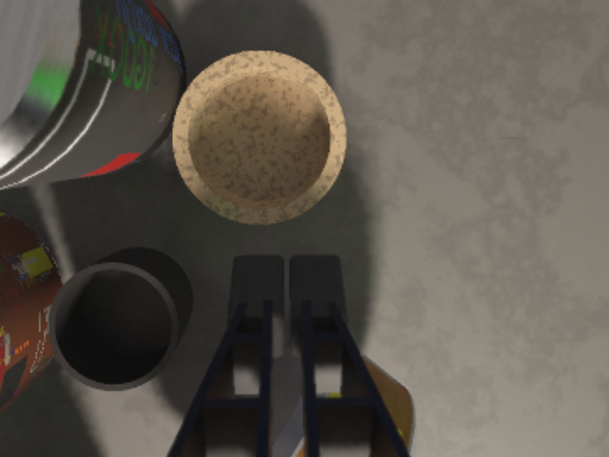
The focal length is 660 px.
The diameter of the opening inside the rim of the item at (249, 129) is 5 cm.
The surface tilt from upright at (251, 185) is 90°.
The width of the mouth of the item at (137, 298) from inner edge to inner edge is 3 cm.
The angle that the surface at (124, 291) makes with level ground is 0°.
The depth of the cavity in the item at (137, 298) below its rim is 3 cm.
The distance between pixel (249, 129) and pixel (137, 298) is 7 cm.
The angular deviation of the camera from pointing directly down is 7°.
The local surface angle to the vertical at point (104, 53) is 0°.
